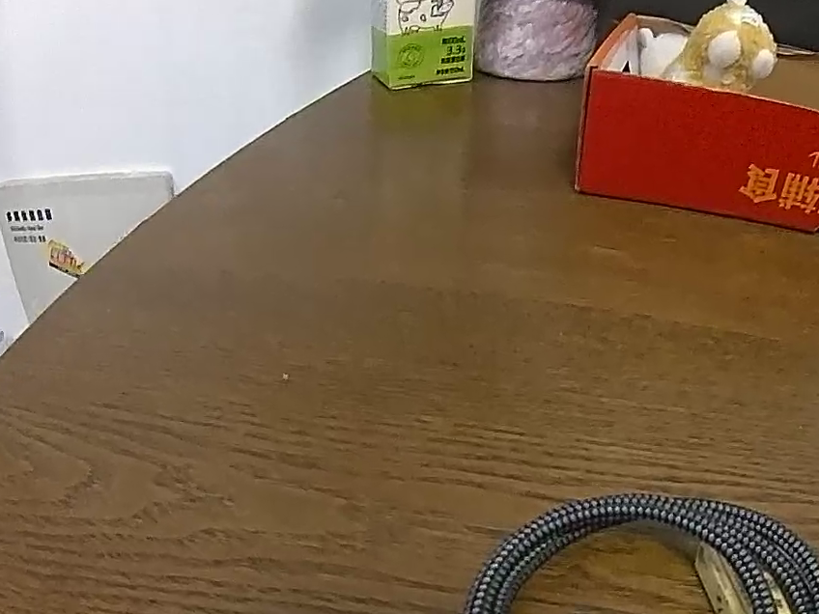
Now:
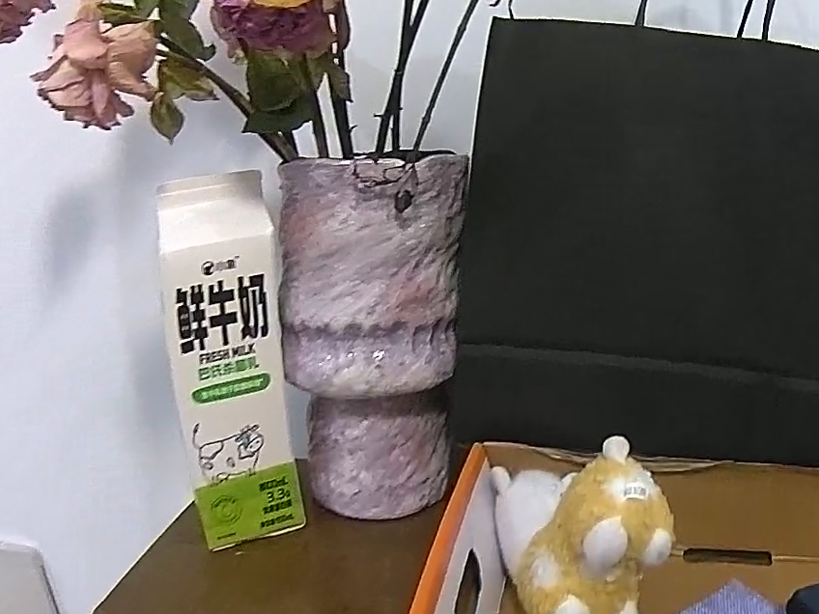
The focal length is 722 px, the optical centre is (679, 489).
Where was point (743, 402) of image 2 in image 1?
out of view
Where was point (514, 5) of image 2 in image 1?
out of view
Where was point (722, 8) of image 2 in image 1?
out of view
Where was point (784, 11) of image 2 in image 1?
out of view
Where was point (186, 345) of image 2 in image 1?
out of view
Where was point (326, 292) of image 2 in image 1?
out of view
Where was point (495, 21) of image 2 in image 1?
out of view
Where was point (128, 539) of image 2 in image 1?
hidden
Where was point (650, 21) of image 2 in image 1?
out of view
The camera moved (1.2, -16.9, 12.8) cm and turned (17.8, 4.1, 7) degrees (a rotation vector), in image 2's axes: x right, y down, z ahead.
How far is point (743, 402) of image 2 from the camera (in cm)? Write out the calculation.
In image 1: out of view, so can't triangulate
Depth: about 43.9 cm
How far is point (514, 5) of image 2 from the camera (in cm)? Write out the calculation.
In image 1: out of view, so can't triangulate
Depth: about 41.5 cm
